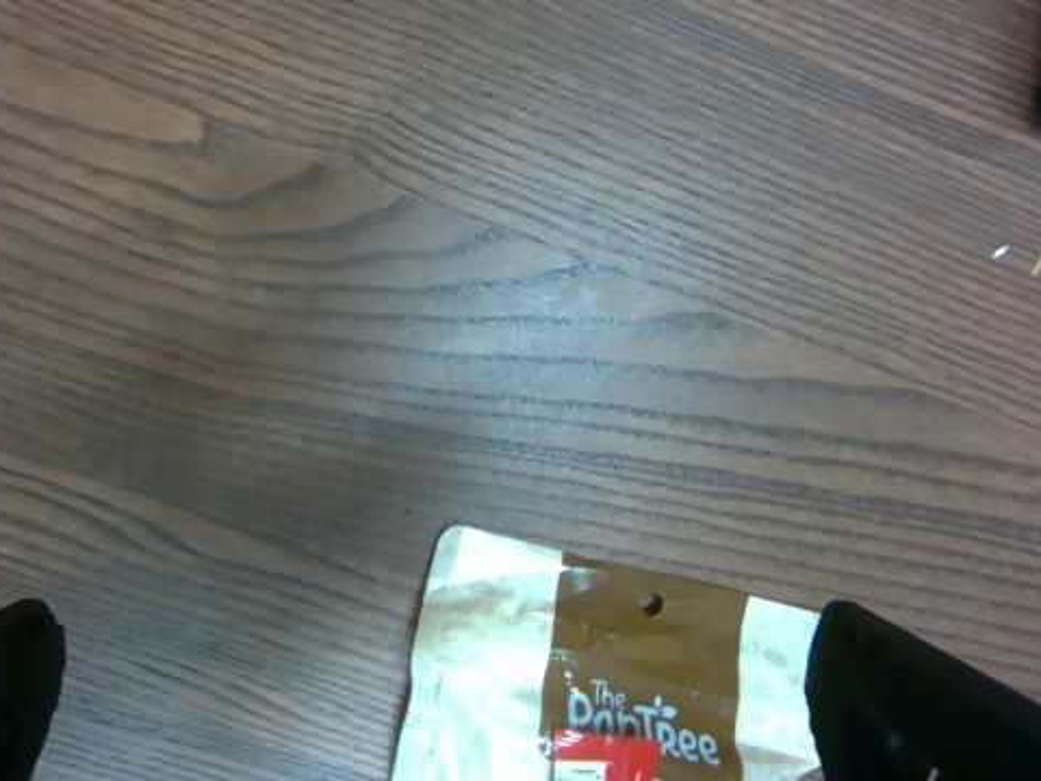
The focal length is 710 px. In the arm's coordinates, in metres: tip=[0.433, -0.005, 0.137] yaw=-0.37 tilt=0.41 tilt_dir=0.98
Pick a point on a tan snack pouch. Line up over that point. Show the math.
Tan snack pouch: pixel (545, 651)
Going straight down, the gripper lands at: (382, 466)
Gap right in the image ≈ 0.058 m
Gap up in the image ≈ -0.067 m
Image right, in the arm's axes = (cos(yaw), sin(yaw)) = (cos(-0.37), sin(-0.37)) = (0.932, -0.362)
Image up, in the arm's axes = (-sin(yaw), cos(yaw)) = (0.362, 0.932)
Move = gap right × image right + gap up × image up = 0.058 × (0.932, -0.362) + (-0.067) × (0.362, 0.932) = (0.030, -0.083) m
Goal = tip + move = (0.433, -0.005) + (0.030, -0.083) = (0.463, -0.088) m
Length of the move = √(0.030² + (-0.083)²) = 0.088 m
Already lined up (within 0.02 m)? 0.088 ≥ 0.02, so no
